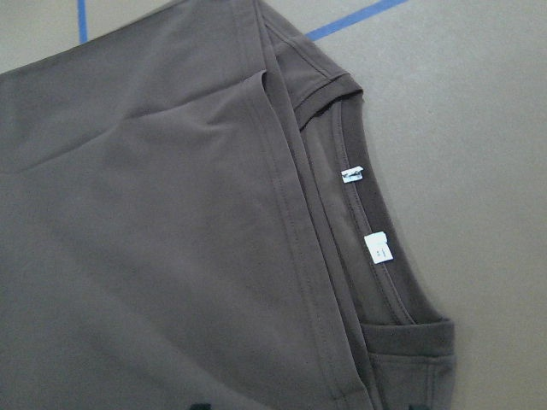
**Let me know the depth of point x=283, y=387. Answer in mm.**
approximately 247 mm

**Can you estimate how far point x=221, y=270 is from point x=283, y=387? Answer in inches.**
approximately 3.5 in

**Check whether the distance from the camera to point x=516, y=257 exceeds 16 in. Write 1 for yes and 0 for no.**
0

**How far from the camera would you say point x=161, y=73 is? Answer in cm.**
approximately 36.2 cm

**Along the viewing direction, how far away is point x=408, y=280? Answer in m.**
approximately 0.242 m

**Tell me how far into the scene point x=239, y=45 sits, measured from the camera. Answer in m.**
approximately 0.342 m

